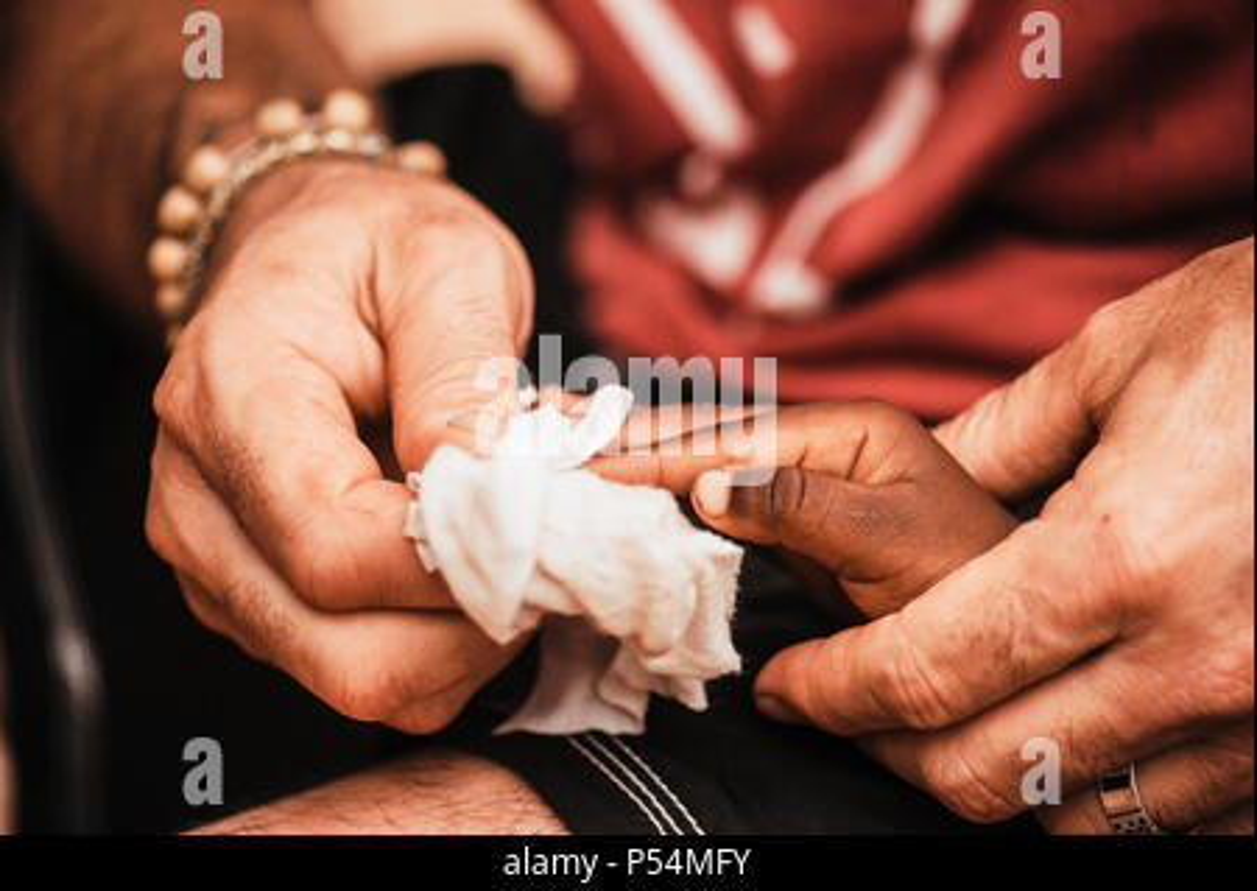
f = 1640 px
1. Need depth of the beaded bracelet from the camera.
Around 38.4 centimeters
